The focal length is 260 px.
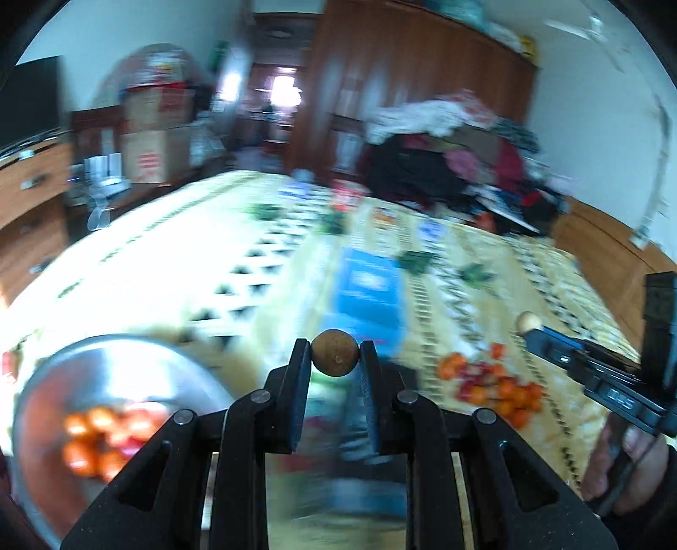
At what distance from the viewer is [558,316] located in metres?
0.69

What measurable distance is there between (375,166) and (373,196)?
199mm

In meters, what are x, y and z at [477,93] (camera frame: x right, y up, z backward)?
(1.138, 1.533, -1.471)

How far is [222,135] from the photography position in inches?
78.13

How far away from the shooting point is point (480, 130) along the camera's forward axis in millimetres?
1310

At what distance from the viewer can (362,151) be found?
1.84 metres

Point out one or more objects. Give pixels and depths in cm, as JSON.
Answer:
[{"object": "yellow patterned bed cover", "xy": [169, 271], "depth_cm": 45.5}, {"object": "small round brown fruit", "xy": [334, 352], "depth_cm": 11.4}]

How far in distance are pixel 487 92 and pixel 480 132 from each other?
664 millimetres

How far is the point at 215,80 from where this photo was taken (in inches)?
60.99

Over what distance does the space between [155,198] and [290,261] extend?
1214 mm

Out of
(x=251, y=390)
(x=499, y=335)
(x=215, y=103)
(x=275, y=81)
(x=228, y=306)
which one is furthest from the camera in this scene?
(x=275, y=81)

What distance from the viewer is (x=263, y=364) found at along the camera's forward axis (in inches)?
13.86

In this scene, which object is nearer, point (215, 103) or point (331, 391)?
point (331, 391)

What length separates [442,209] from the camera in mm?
1494

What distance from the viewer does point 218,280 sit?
480mm

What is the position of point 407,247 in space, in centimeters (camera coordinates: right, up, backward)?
(24.7, 12.1, -89.2)

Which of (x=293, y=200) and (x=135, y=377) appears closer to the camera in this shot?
(x=135, y=377)

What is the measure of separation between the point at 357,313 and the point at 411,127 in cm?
153.1
